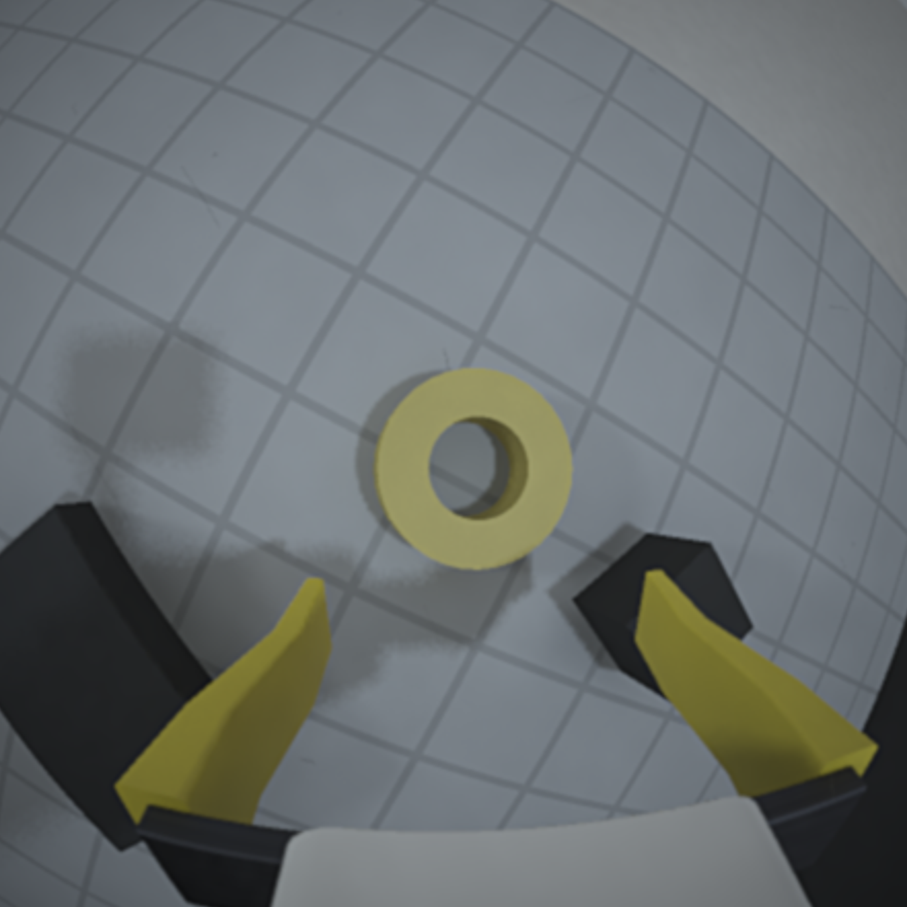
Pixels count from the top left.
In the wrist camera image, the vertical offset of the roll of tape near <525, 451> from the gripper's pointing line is 3 cm up.
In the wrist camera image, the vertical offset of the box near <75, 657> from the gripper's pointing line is 2 cm down.
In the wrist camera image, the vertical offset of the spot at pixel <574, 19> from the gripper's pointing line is 24 cm up.
